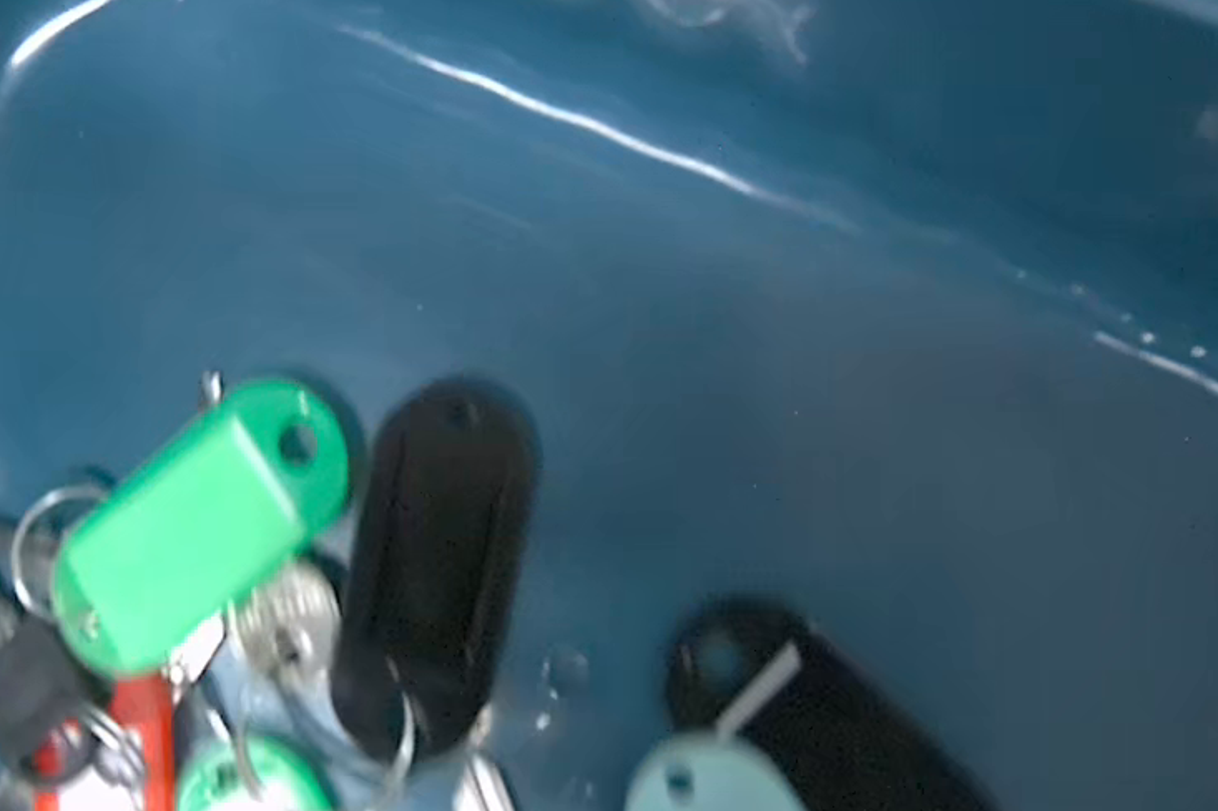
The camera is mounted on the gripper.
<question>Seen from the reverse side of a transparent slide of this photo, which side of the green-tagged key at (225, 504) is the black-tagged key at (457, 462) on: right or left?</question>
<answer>Left</answer>
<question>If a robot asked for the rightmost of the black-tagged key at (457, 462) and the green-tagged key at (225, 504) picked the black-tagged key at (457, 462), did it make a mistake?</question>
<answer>No</answer>
